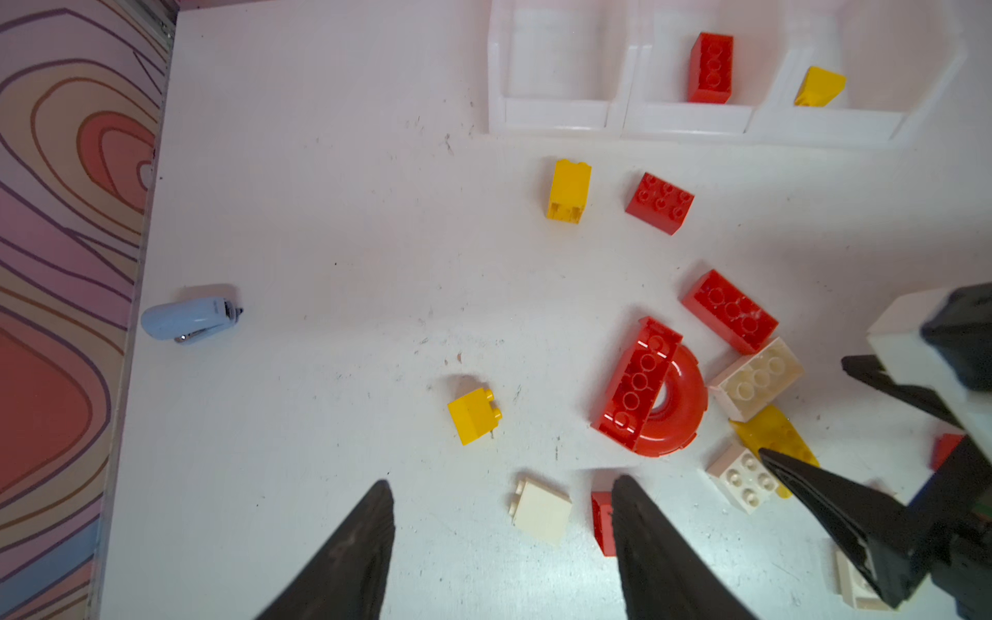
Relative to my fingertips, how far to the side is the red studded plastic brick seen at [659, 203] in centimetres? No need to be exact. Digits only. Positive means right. +14
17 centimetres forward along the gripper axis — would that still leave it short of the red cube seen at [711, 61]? yep
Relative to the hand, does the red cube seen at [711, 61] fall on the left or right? right
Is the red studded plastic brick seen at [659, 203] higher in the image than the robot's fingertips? yep
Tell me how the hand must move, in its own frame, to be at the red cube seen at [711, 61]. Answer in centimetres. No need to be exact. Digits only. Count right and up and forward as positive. (+20, +13, +33)
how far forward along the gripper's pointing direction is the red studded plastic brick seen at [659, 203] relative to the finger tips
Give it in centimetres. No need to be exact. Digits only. 25
